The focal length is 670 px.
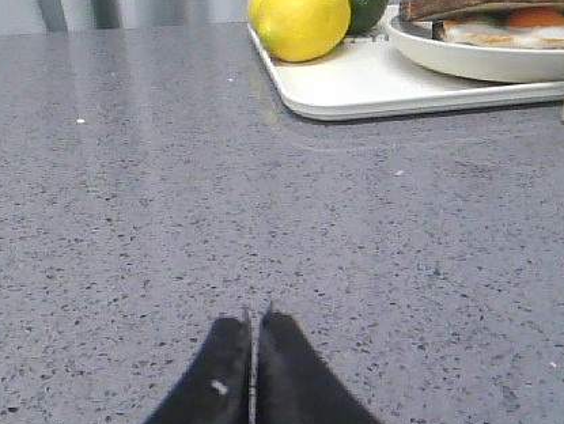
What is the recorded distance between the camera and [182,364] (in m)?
0.221

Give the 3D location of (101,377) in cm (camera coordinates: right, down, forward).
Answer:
(-5.9, 5.4, 21.7)

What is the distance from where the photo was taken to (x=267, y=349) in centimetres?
10.0

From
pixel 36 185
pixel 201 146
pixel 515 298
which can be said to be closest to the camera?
pixel 515 298

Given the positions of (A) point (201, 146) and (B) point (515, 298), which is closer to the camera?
(B) point (515, 298)

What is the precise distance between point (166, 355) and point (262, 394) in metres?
0.131

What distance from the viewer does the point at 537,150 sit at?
372 mm

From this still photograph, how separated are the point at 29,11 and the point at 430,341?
57.5cm

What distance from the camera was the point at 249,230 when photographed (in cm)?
29.9

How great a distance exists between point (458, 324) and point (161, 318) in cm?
10.6

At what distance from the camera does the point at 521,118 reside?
416mm

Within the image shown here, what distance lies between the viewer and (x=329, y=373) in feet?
0.305

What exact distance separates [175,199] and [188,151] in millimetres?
60

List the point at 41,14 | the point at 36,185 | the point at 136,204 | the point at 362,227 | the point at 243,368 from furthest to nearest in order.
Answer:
the point at 41,14 → the point at 36,185 → the point at 136,204 → the point at 362,227 → the point at 243,368

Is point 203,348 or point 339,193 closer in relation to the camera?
point 203,348

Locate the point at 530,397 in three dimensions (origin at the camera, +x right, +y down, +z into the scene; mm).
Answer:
(74, 56, 207)

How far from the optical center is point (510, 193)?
12.80 inches

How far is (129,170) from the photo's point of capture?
360mm

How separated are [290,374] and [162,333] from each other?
0.502 ft

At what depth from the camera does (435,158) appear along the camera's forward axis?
365mm

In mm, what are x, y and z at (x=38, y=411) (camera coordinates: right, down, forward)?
(-75, 61, 204)

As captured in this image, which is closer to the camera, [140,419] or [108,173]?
[140,419]

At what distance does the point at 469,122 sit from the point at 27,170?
0.259 metres
